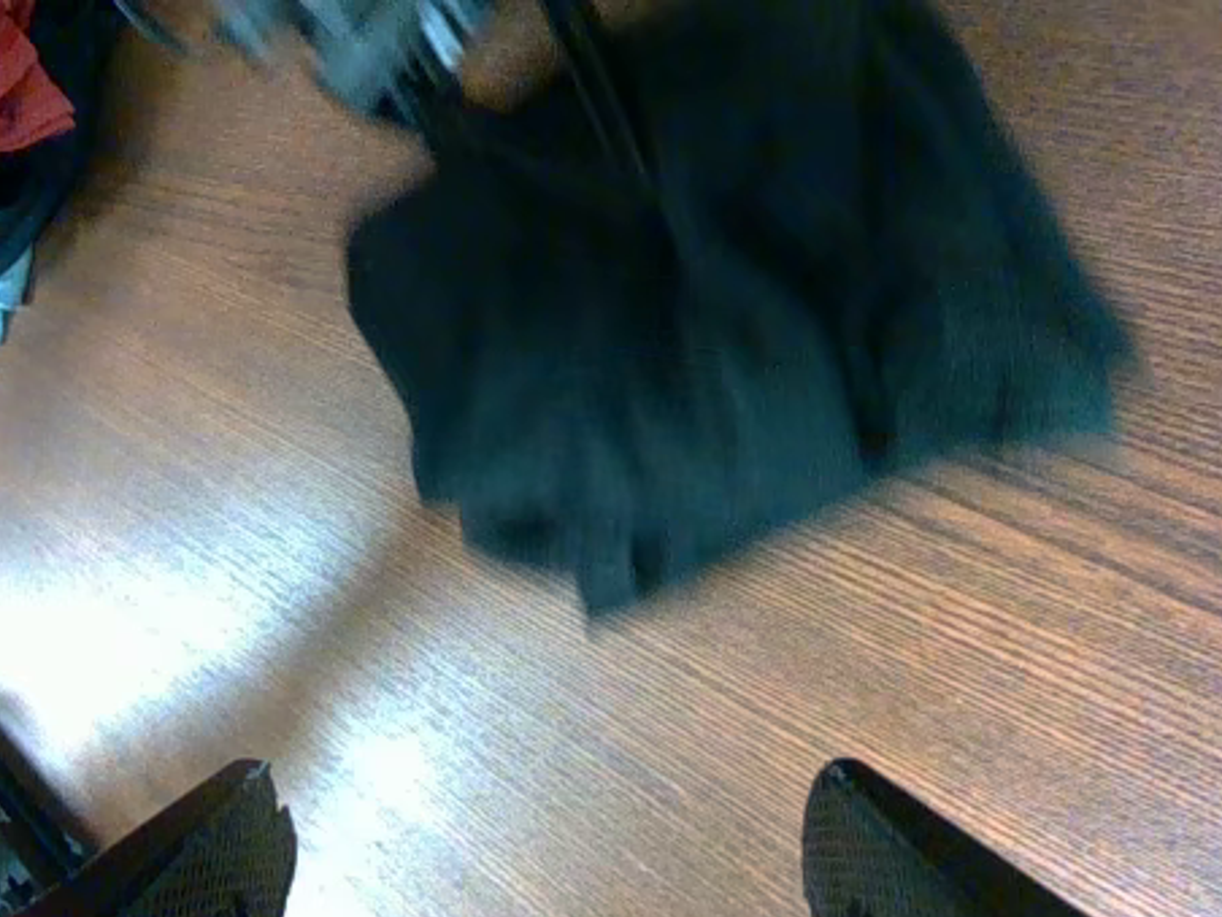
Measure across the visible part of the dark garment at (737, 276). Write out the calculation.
True span ≈ 20.4 cm
Opposite edges: (404, 399), (1023, 171)
Span in the image = √((1023 - 404)² + (399 - 171)²) = 660 px
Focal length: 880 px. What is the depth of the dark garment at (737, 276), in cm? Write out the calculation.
Depth = focal length · true span / span in the image = 880 · 20.4 / 660 = 27.2 cm
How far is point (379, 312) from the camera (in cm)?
33.4
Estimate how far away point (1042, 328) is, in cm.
21.4
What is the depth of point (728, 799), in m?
0.26
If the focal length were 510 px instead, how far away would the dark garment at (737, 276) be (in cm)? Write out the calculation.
Depth = focal length · true span / span in the image = 510 · 20.4 / 660 = 15.8 cm
